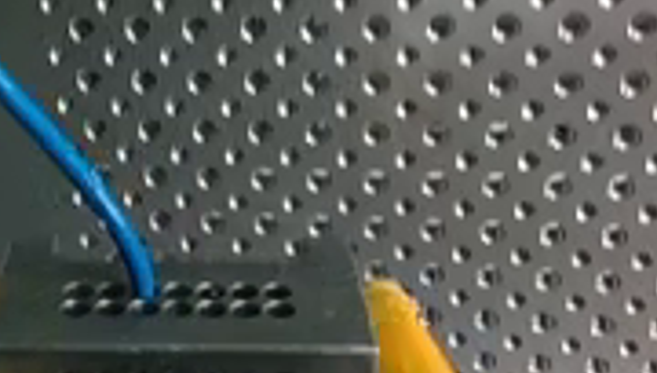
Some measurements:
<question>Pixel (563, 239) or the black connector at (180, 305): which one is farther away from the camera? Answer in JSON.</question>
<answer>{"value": "pixel (563, 239)"}</answer>
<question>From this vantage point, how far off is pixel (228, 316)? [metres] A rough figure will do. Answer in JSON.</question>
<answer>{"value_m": 0.12}</answer>
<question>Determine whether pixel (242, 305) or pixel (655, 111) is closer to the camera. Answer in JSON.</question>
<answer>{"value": "pixel (242, 305)"}</answer>
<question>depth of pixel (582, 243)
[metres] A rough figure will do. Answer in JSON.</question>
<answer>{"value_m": 0.40}</answer>
